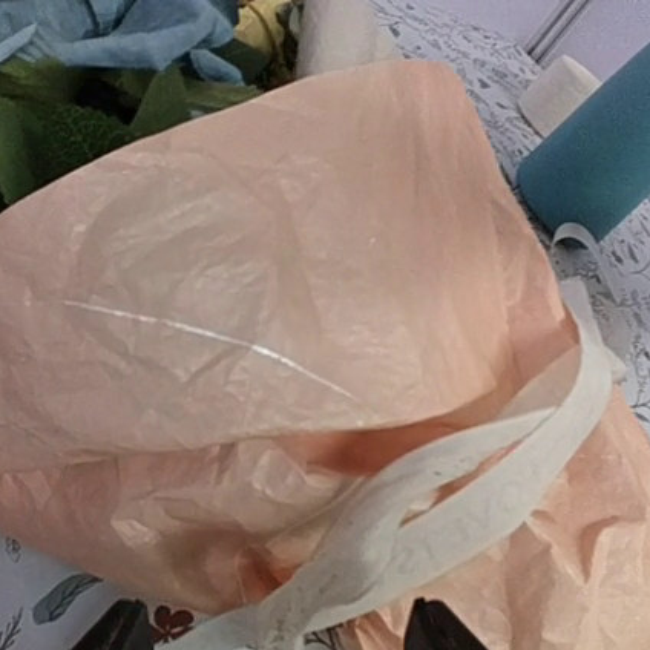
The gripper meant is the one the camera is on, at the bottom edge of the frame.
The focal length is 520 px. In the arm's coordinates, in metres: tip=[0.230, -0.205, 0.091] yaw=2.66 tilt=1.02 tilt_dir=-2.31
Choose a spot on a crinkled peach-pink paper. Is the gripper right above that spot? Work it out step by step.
Crinkled peach-pink paper: at (147, 374)
Spot straight below the gripper: (208, 626)
Gap right in the picture: about -0.031 m
Gap up in the picture: about 0.050 m
Picture right, in the arm's axes = (cos(yaw), sin(yaw)) = (cos(2.66), sin(2.66)) = (-0.886, 0.463)
Picture up, in the arm's axes = (-sin(yaw), cos(yaw)) = (-0.463, -0.886)
Move = gap right * picture right + gap up * picture up = -0.031 * (-0.886, 0.463) + 0.050 * (-0.463, -0.886) = (0.004, -0.059) m
Target = tip + move = (0.230, -0.205) + (0.004, -0.059) = (0.234, -0.264) m
Length of the move = sqrt(0.004^2 + (-0.059)^2) = 0.059 m
Lined up (within 0.02 m)? 0.059 >= 0.02, so no
